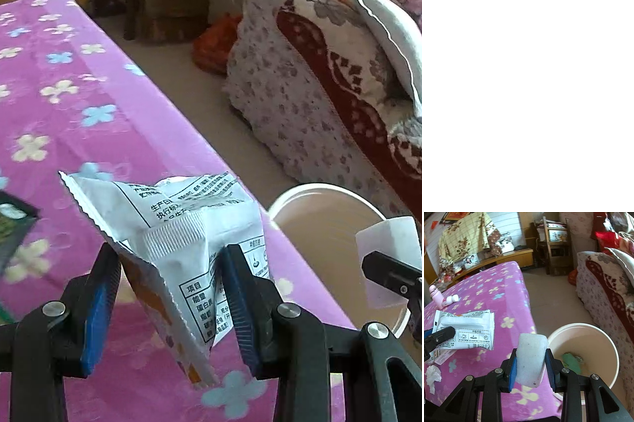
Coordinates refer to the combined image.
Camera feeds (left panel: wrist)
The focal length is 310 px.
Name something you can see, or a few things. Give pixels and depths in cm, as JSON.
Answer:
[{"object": "bucket", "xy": [314, 223], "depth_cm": 50.6}, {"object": "white printed sachet wrapper", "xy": [175, 223], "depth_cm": 10.9}, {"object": "cluttered sofa", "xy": [349, 104], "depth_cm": 63.3}, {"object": "pink flowered cloth", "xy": [26, 79], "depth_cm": 31.5}]

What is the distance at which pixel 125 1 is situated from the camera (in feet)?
3.838

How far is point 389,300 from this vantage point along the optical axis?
16.6 cm

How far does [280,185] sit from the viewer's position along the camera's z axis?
942 mm

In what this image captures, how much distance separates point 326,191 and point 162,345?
13.89 inches

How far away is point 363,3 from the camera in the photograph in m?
0.572

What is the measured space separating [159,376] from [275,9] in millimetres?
853

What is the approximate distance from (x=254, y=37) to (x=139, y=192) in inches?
34.87

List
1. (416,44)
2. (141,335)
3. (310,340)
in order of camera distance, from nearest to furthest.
(310,340)
(141,335)
(416,44)

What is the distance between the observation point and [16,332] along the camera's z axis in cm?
6.1

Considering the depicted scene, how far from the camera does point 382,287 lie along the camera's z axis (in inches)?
6.60

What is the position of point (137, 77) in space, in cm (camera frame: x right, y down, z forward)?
(-9.3, -17.2, 36.2)

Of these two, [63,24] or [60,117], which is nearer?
[60,117]

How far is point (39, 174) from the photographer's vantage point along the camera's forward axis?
24.4 centimetres

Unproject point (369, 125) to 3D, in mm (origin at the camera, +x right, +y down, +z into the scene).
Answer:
(365, -179, 607)

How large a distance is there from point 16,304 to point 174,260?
0.501 feet

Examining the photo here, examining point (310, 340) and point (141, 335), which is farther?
point (141, 335)

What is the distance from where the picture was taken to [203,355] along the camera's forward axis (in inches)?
4.20
